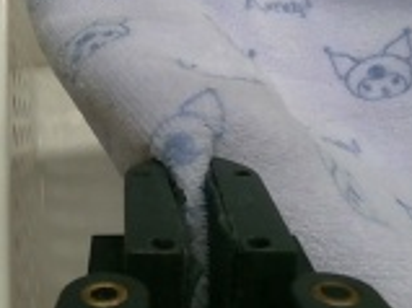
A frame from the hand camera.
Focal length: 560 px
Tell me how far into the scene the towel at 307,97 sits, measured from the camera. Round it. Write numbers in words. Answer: Nineteen centimetres.
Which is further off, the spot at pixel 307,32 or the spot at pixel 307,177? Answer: The spot at pixel 307,32.
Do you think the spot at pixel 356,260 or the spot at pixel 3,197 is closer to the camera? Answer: The spot at pixel 356,260.
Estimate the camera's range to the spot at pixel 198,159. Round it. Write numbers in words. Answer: Eleven centimetres.
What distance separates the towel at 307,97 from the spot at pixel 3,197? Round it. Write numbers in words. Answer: Ten centimetres.
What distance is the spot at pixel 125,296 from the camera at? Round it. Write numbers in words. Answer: Seven centimetres.
